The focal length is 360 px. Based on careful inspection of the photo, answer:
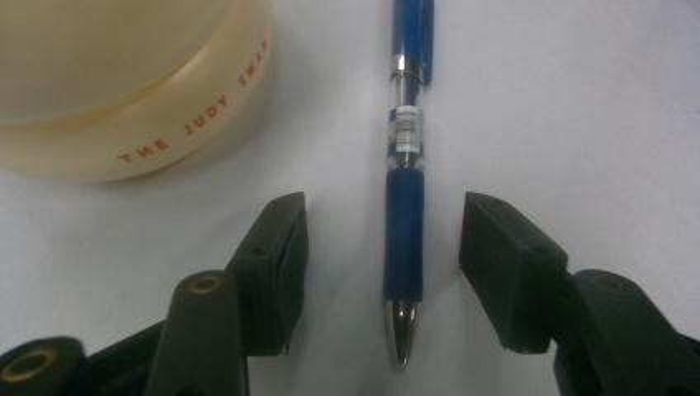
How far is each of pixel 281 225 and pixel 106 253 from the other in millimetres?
64

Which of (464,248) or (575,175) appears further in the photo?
(575,175)

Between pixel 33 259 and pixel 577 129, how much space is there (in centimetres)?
18.1

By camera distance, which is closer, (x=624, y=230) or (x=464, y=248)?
(x=464, y=248)

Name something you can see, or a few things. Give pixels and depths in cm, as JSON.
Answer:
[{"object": "cream ringed cup", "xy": [124, 84], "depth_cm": 7.5}, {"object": "blue pen", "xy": [405, 240], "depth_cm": 10.3}]

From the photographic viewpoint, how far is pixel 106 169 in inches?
3.70

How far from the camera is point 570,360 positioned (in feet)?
0.208

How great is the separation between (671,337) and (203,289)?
0.073 meters

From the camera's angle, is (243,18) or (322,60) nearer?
(243,18)

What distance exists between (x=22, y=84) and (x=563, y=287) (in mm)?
106

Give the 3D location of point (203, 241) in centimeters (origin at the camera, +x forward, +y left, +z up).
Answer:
(10.8, 4.4, -1.3)

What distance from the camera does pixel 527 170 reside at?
0.122 m

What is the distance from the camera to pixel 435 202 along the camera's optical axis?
0.116 m

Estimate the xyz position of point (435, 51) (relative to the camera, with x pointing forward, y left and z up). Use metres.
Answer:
(0.135, -0.032, 0.055)

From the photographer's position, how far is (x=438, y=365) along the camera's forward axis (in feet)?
0.332

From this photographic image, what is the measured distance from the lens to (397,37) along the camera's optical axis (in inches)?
5.00

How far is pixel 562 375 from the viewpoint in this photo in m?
0.066

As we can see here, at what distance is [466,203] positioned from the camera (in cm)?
9.1
